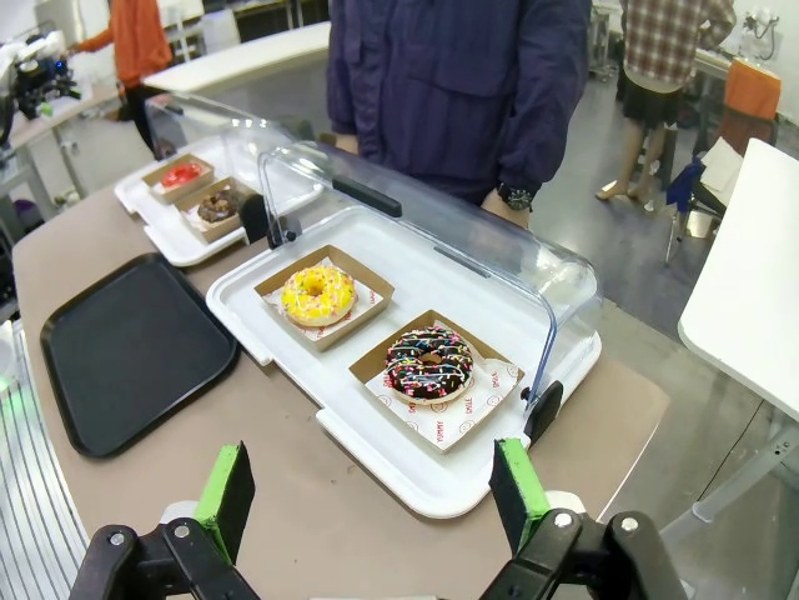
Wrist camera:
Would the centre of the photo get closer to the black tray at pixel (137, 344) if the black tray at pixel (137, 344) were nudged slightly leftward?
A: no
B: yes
A
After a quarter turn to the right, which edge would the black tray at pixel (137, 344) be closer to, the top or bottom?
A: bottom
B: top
B
